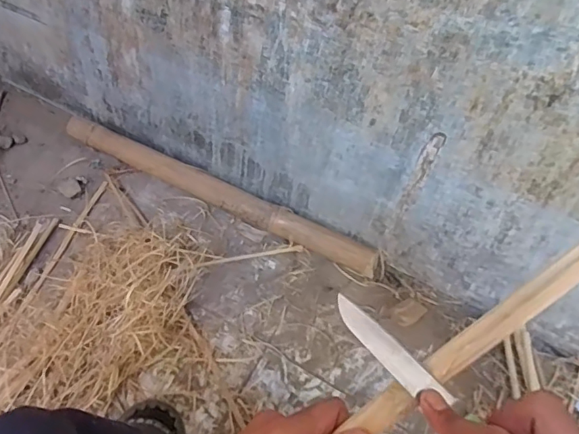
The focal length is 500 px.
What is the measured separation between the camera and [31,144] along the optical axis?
1.338 m

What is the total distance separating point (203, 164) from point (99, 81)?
1.174ft

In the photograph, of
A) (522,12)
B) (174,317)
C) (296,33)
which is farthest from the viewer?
(174,317)

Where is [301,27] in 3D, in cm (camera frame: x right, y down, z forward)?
(2.0, -32.7, 84.5)

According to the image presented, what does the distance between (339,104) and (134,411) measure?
26.38 inches

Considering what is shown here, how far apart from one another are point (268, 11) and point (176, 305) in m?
0.584

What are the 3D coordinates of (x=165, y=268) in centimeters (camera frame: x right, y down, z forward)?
(-24.6, 10.1, 97.8)

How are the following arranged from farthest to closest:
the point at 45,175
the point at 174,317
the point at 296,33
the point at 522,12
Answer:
the point at 45,175 > the point at 174,317 > the point at 296,33 > the point at 522,12

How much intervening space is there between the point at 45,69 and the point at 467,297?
4.061 feet

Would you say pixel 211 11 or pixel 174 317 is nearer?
pixel 211 11

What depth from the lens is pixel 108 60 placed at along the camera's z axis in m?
1.164

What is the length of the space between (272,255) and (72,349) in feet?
1.563

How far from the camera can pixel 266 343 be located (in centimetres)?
105.8

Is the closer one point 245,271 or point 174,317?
point 174,317

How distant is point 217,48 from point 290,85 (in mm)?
170

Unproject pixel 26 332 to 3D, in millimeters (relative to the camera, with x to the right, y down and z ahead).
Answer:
(-517, 228, 954)

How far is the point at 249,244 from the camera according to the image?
119.5 cm

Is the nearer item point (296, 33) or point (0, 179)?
point (296, 33)

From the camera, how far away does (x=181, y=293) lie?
3.289 ft

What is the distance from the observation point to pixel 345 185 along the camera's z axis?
3.507ft

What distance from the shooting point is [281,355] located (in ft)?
3.434

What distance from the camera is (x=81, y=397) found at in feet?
3.002

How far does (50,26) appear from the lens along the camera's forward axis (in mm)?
1177
